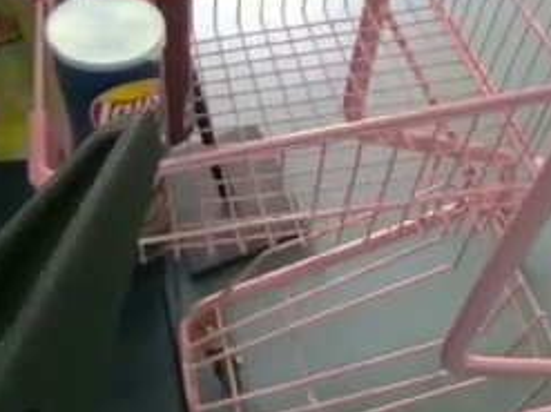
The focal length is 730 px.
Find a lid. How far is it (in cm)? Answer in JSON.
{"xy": [103, 25], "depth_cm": 43.0}
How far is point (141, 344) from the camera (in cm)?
103.4
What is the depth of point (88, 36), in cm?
42.1
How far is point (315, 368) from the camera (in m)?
1.17
